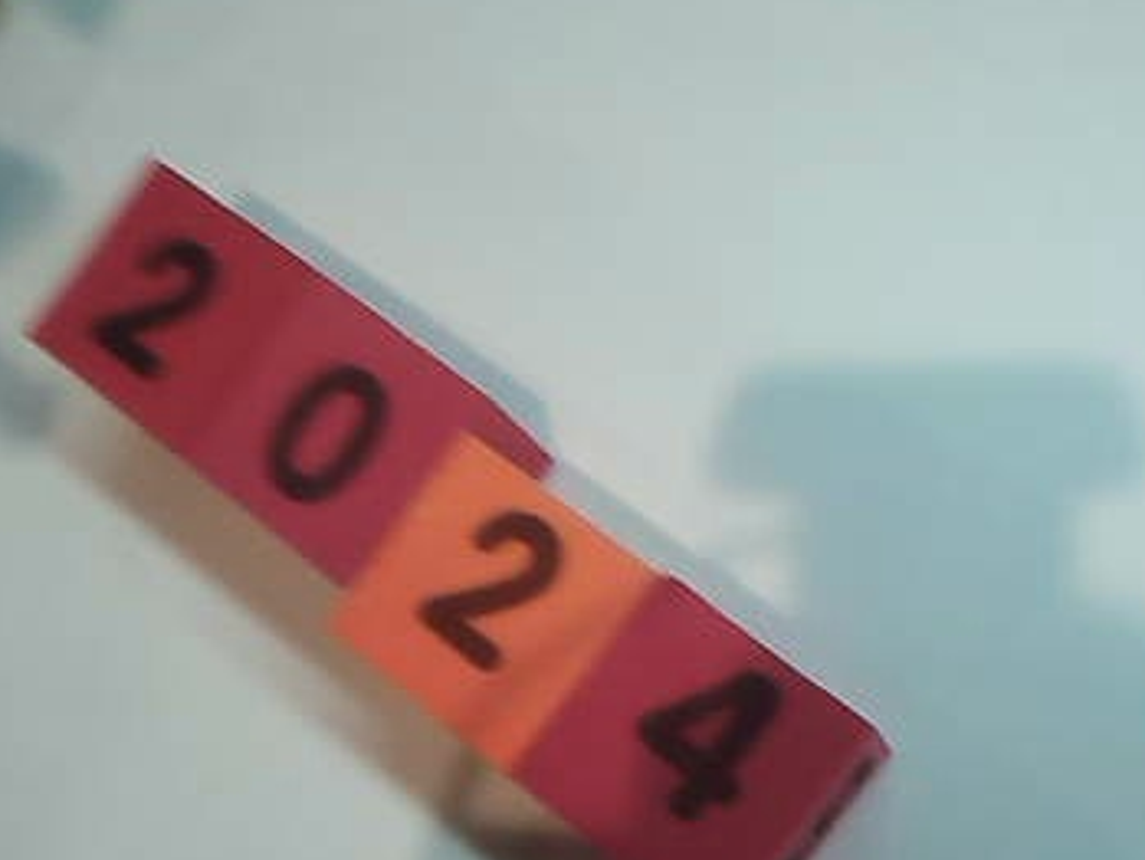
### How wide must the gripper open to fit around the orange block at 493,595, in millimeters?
approximately 50 mm

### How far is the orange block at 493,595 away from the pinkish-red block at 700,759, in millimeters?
approximately 53 mm

